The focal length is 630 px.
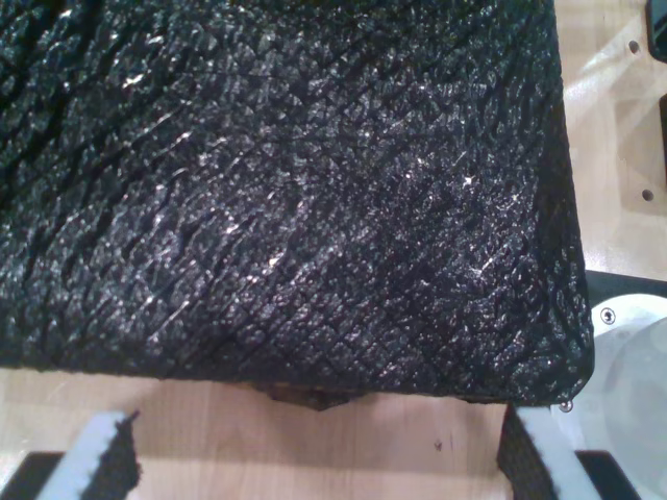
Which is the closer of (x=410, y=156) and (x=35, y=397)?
(x=410, y=156)

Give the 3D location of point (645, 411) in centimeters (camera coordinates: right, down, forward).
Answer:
(13.3, 6.7, 27.5)

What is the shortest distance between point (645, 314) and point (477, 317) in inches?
6.37

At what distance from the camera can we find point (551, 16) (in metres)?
0.287

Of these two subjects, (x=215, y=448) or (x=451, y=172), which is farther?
(x=215, y=448)

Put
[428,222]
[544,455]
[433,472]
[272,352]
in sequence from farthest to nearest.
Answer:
[433,472]
[428,222]
[272,352]
[544,455]

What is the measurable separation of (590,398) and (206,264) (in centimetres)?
20.9

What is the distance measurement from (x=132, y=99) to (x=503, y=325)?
0.151 meters

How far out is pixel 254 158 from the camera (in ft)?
0.723

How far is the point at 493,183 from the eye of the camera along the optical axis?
0.243 meters

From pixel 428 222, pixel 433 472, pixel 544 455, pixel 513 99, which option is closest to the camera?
pixel 544 455

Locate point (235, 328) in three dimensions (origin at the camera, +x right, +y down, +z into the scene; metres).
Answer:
(-0.032, 0.024, 0.205)

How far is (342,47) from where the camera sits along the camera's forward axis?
9.63 inches

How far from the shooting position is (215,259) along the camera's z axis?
8.16 inches

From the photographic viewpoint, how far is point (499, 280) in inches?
9.12

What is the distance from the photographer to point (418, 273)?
22.4cm

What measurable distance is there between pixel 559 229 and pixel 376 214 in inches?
2.98

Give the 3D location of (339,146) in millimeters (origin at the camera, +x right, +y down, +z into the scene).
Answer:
(2, -39, 230)

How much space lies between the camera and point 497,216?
239 mm

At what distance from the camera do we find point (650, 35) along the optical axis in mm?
405

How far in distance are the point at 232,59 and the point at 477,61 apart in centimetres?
10.0

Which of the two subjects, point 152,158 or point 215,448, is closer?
point 152,158

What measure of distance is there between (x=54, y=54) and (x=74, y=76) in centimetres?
1.0
